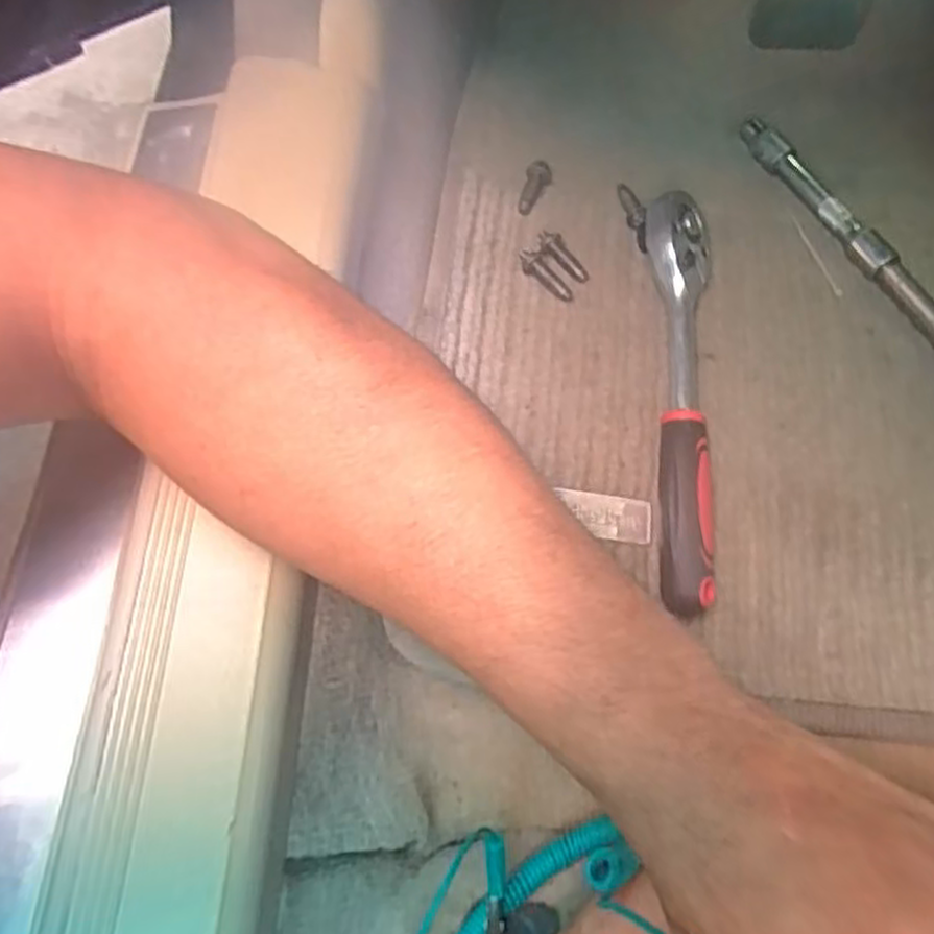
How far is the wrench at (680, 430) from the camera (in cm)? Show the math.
Opposite edges: (672, 190), (696, 616)
Real size across the line of sight ≈ 23.1 cm
Size in the image = √((696 − 672)² + (616 − 190)²) = 427 px
Focal length ≈ 810 px
Distance = focal length × real size ÷ size in the image = 810 × 23.1 ÷ 427 = 43.8 cm
